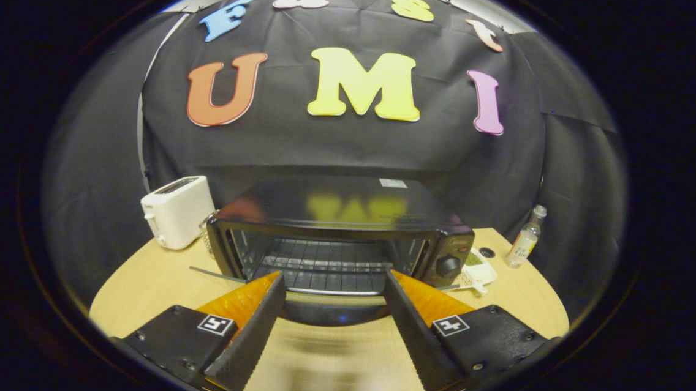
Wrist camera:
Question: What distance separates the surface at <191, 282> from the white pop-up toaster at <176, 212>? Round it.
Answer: ~18 cm

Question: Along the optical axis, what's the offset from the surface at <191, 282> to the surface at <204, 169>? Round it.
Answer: ~26 cm

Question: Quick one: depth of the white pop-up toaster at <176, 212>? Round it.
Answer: ~30 cm

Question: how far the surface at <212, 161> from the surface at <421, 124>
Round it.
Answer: ~61 cm

